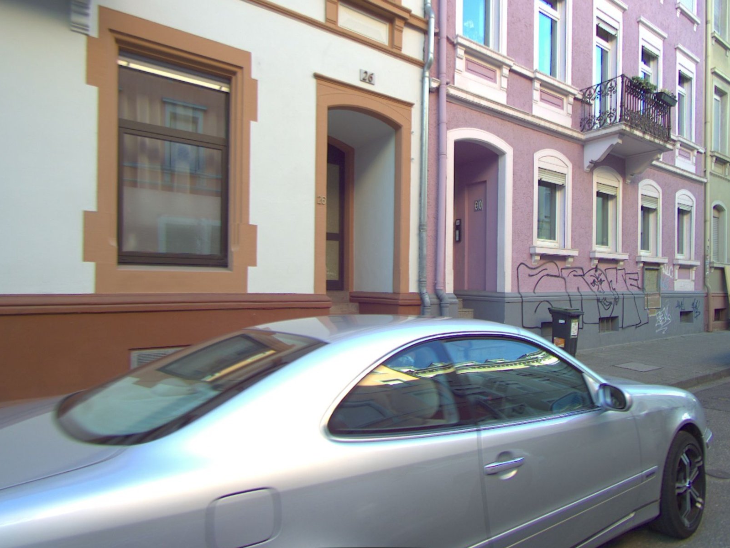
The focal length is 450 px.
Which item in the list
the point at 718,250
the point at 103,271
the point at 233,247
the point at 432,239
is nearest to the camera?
the point at 103,271

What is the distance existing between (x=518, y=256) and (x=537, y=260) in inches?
22.7

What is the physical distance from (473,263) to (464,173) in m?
1.73

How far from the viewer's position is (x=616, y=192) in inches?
410

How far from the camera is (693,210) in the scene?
13.0 m

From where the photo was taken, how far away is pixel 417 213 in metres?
6.99

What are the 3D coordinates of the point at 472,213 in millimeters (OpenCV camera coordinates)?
(2121, -1148, 8802)

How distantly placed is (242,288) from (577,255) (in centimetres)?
732

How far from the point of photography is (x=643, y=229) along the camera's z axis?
464 inches

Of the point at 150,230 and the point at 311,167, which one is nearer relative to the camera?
the point at 150,230

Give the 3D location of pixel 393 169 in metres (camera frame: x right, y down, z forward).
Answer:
(0.43, -1.53, 6.89)

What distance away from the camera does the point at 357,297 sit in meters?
7.58

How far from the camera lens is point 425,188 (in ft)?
23.5

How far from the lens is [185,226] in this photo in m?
5.39

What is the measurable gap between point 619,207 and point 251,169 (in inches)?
353

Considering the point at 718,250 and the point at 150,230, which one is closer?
the point at 150,230

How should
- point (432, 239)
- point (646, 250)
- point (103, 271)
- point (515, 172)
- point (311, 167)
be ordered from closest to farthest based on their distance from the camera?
point (103, 271) → point (311, 167) → point (432, 239) → point (515, 172) → point (646, 250)

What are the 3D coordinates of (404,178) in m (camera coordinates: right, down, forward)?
(0.60, -1.38, 6.80)

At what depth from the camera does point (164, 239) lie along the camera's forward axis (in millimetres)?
5192

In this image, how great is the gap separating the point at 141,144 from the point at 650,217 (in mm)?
11956

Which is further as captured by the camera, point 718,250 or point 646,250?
point 718,250

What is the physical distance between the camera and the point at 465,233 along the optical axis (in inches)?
352

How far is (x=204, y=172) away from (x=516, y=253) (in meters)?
6.63
